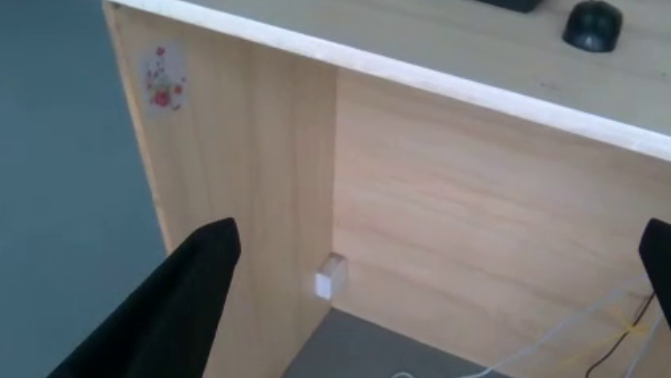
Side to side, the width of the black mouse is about five centimetres.
